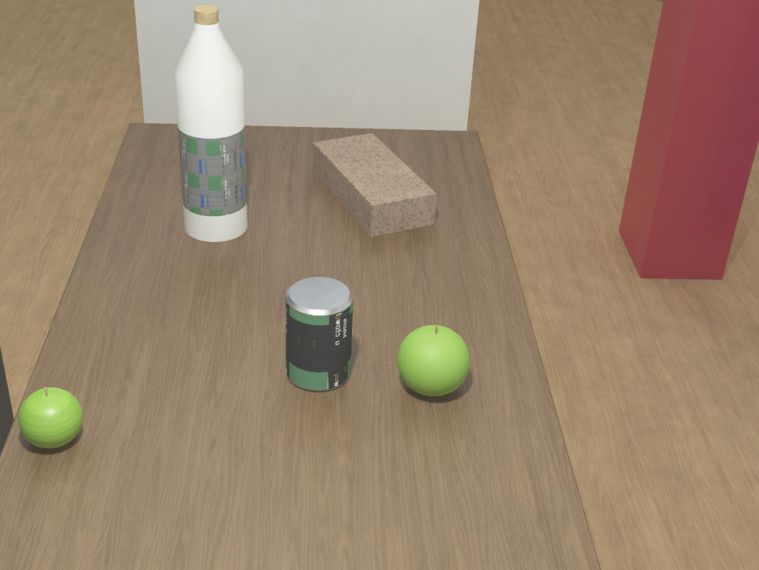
What's the distance to the bottle at [211, 132] from the camera position?
135 centimetres

What's the distance to the can at [319, 333] from the camera position?
112 centimetres

What's the distance to point [183, 555] from the camera position?
96 centimetres

What's the distance to the box at [373, 185] from the camera position?
148 centimetres

What's the distance to point [173, 5] from the camera position?
184 centimetres

What's the distance to point [687, 201] from the camera position?
255 centimetres

